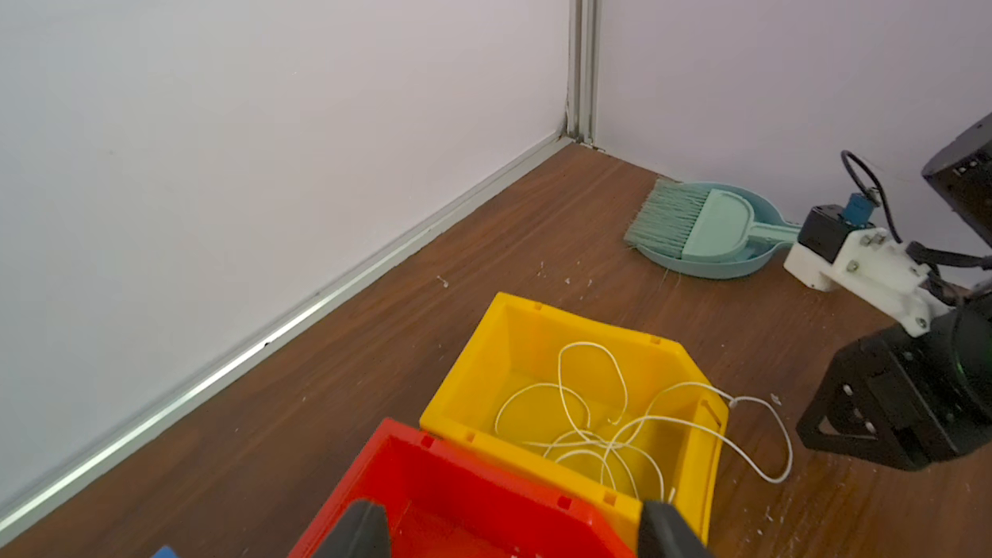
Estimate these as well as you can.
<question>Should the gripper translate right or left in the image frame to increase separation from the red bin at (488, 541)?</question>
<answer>Right</answer>
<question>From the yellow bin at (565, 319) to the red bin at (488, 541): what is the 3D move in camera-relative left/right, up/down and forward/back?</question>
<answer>Left 2.2 inches, down 4.9 inches, back 2.0 inches</answer>
